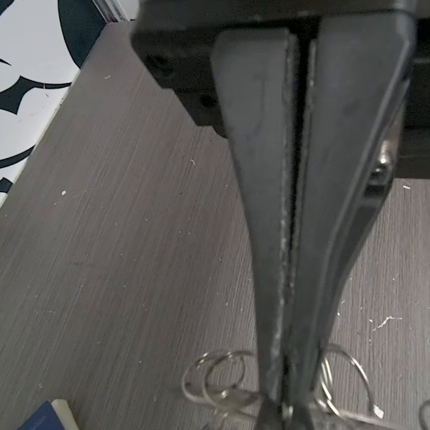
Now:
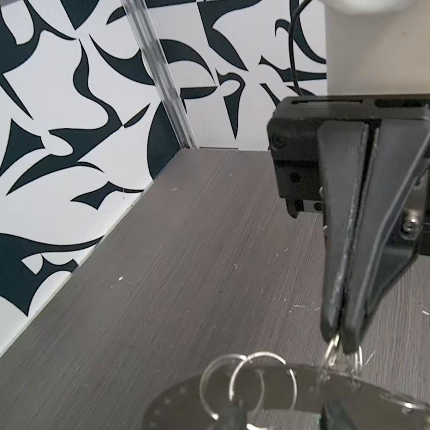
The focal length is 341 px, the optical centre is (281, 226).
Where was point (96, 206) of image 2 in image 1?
[13, 110]
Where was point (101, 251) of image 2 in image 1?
[35, 163]
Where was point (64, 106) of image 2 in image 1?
out of view
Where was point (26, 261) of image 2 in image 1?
out of view
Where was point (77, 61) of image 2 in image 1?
out of view
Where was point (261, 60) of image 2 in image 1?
out of view
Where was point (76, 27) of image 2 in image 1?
out of view
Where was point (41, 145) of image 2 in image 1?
out of view
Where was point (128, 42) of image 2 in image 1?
out of view
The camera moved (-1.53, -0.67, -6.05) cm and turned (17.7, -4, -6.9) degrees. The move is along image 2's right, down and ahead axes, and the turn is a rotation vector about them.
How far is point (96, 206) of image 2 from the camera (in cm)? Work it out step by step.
Same point in image 1: (13, 110)
Lens distortion: small, but non-square pixels can throw off triangulation
Depth by eye ~ 71.2 cm
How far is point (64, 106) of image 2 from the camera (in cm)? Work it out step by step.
Same point in image 1: out of view, so can't triangulate
Depth by eye ~ 63.5 cm
